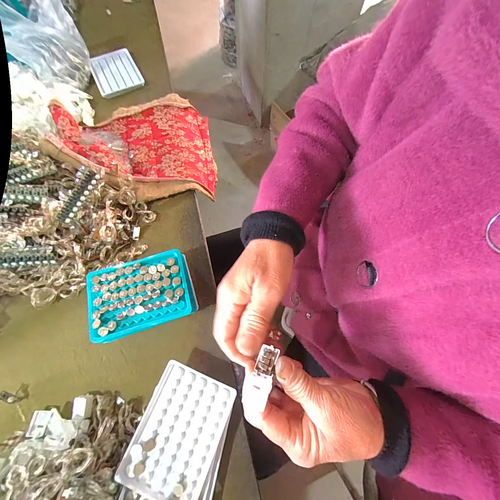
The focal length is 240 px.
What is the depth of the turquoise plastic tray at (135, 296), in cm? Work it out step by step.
Edges: (87, 311), (192, 282)
Real size ≈ 14.9 cm
Apparent size = √((192 - 87)² + (311 - 282)²) = 109 px
Depth = focal length × real size / apparent size = 240 × 14.9 / 109 = 32.8 cm
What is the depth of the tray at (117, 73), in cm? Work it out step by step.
Edges: (94, 80), (136, 65)
Real size ≈ 10.2 cm
Apparent size = √((136 - 94)² + (80 - 65)²) = 45 px
Depth = focal length × real size / apparent size = 240 × 10.2 / 45 = 54.4 cm
